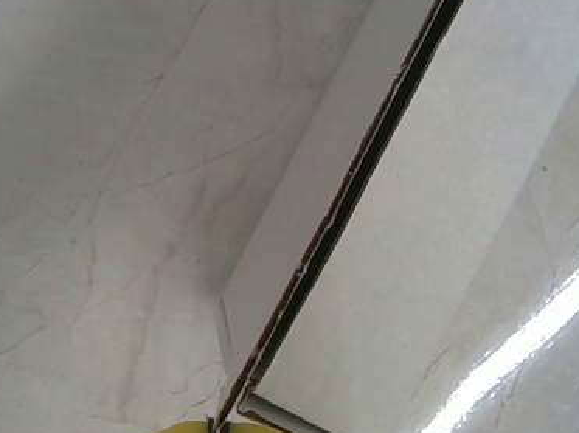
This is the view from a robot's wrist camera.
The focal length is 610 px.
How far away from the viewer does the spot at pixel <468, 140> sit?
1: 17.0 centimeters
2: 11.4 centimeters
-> 2: 11.4 centimeters
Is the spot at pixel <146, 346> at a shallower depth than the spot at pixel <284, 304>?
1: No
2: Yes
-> 1: No
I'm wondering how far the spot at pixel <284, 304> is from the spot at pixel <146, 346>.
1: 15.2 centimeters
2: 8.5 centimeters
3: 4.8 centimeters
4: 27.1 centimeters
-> 1: 15.2 centimeters
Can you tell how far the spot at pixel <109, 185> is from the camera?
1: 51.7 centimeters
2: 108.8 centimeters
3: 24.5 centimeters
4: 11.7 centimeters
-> 3: 24.5 centimeters
